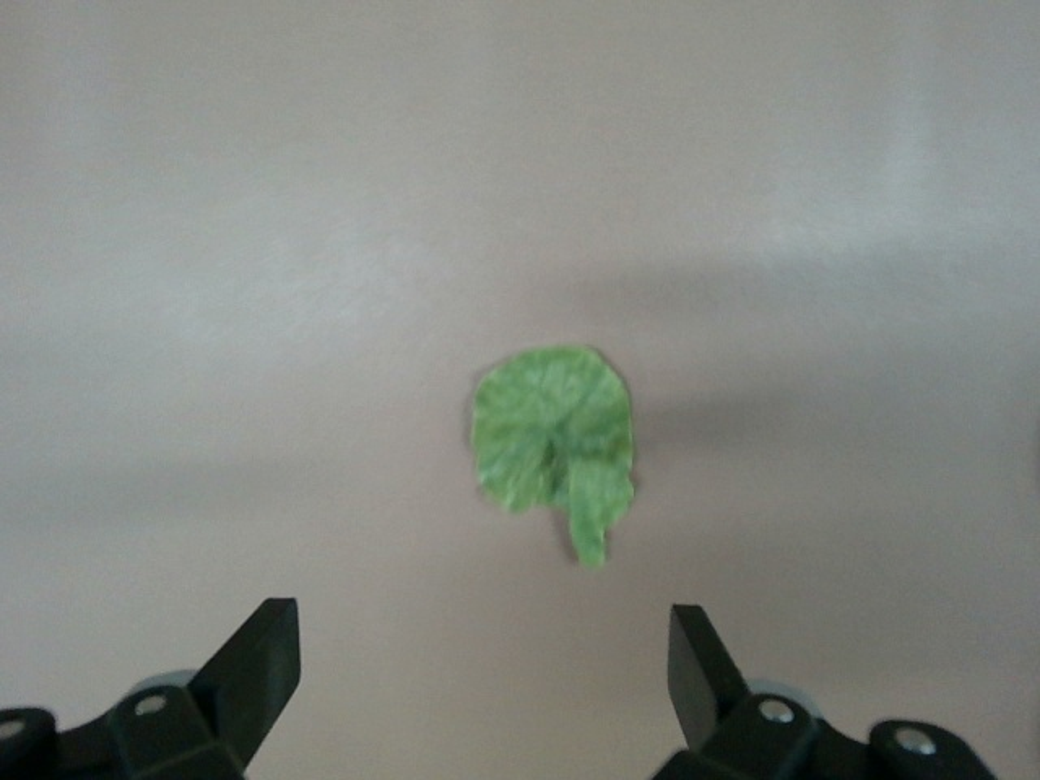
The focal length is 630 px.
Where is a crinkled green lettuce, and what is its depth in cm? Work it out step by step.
Position in the image: (554, 407)
Edges: (477, 459), (631, 455)
Size in pixels = sqrt((631 - 477)^2 + (459 - 455)^2) = 154 px
Actual size ≈ 10.0 cm
Depth = focal length * actual size / size in pixels = 630 * 10.0 / 154 = 40.9 cm
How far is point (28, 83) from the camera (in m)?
0.368
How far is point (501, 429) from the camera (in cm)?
40.6
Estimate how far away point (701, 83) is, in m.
0.379
